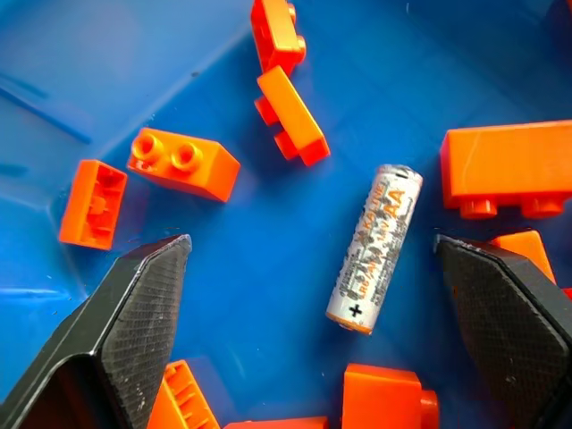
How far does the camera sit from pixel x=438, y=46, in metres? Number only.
0.125
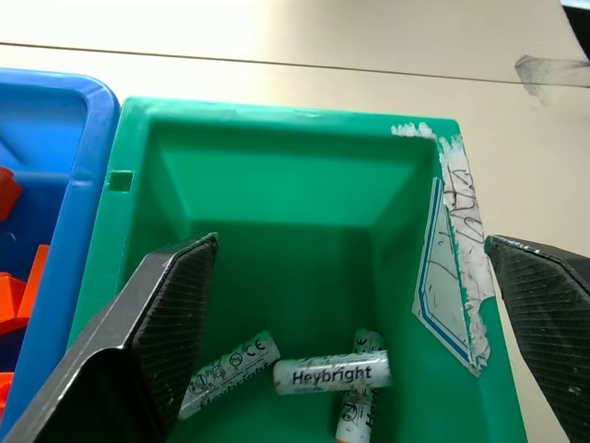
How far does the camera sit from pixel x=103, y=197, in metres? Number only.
0.115
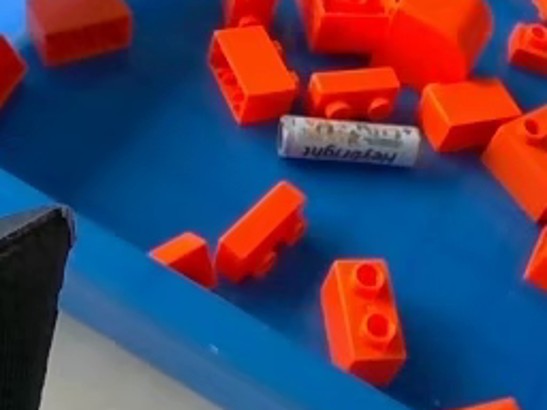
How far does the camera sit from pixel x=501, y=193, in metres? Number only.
0.276
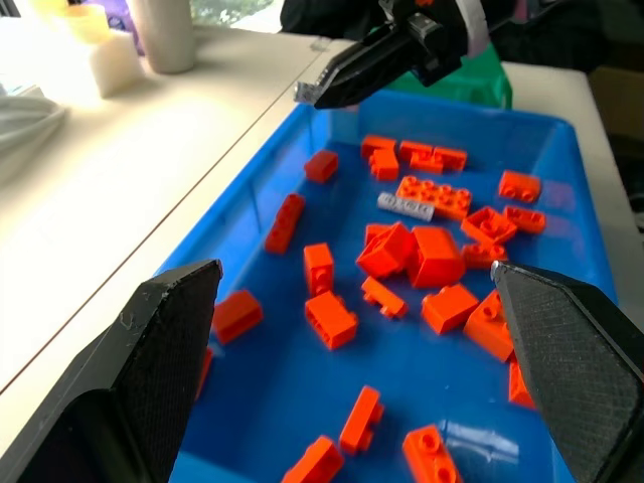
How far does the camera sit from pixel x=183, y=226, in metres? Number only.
0.306
